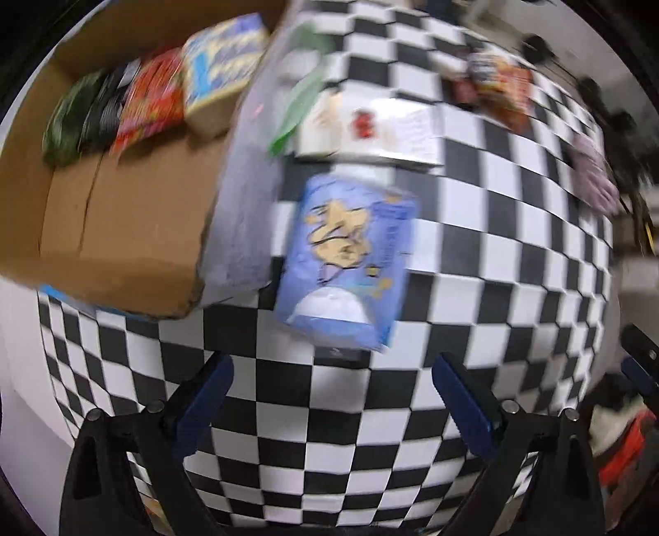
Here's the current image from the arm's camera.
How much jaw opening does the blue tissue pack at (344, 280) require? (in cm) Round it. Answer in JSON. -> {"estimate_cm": 7}
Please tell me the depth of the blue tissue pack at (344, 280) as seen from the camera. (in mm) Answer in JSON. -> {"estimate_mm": 146}
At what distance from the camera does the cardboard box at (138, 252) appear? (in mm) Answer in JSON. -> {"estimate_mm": 158}
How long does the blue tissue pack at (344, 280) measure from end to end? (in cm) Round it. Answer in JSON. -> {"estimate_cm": 10}
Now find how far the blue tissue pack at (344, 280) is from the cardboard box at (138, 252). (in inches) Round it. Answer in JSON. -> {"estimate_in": 6}
